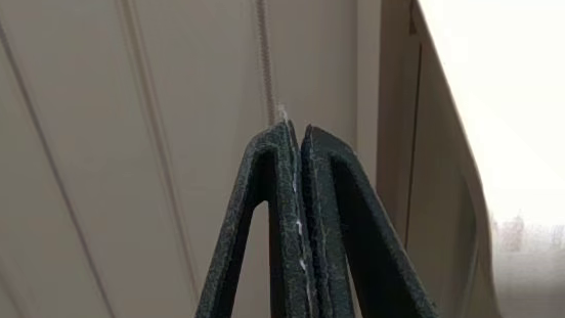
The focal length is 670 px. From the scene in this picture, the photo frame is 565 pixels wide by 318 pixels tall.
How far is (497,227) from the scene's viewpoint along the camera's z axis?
0.27m

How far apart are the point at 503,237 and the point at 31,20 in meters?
0.52

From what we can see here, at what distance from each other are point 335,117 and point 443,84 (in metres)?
0.41

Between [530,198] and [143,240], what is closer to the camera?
[530,198]

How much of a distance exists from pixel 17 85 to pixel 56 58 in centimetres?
5.7

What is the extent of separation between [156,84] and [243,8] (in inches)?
5.00

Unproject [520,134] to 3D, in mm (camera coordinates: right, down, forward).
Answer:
(101, -10, 291)

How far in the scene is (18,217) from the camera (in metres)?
0.81

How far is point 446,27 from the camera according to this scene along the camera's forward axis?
14.08 inches

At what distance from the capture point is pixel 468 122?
30.1cm

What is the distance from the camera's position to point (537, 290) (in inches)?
10.89

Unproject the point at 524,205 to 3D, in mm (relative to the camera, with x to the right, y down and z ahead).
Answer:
(94, 18, 267)

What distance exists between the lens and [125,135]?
740 millimetres

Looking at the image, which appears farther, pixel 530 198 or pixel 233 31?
pixel 233 31

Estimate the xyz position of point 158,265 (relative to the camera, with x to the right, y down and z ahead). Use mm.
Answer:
(-172, 147, 901)

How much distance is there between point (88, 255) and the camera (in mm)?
874

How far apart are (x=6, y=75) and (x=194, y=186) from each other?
25.2cm

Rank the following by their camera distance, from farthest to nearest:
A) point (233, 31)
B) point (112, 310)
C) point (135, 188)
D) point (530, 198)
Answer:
point (112, 310), point (135, 188), point (233, 31), point (530, 198)

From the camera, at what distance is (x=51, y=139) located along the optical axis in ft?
2.40

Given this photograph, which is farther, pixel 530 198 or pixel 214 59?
pixel 214 59

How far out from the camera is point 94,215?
822 mm

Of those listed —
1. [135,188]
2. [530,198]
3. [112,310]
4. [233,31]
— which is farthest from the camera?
[112,310]

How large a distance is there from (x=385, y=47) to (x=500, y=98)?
0.15 m
